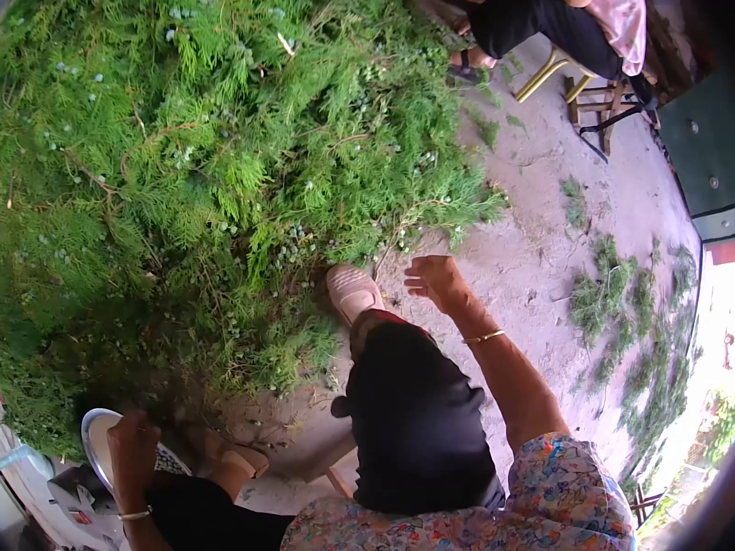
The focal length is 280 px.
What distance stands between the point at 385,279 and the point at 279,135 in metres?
0.387

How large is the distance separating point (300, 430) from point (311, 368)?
0.173 meters

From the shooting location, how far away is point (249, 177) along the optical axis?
1.603 ft

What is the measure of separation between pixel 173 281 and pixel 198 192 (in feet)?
0.823

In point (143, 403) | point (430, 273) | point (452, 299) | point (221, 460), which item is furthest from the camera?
point (143, 403)

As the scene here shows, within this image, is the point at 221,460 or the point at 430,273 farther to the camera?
the point at 221,460

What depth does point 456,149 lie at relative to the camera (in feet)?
2.044

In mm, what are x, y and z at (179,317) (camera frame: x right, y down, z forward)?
(-445, 106, 561)

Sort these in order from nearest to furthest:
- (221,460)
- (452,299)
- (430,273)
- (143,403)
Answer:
1. (452,299)
2. (430,273)
3. (221,460)
4. (143,403)

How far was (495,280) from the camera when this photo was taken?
665mm

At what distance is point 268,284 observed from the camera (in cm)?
60.2

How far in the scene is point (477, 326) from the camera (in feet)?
1.222

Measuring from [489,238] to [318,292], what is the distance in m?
0.440

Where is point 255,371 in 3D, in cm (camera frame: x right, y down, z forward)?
(-25.0, 22.1, 58.4)

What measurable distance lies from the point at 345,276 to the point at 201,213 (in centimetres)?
32.1

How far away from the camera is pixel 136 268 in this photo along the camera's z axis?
502mm

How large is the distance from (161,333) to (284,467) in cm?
46.9

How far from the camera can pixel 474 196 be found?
0.663 meters

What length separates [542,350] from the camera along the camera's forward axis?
67.5cm

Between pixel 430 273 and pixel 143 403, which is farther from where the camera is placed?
pixel 143 403

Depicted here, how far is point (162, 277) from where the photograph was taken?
543 mm

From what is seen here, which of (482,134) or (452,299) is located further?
(482,134)

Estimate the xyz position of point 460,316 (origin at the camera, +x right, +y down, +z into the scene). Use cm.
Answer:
(13.6, 6.0, 39.3)
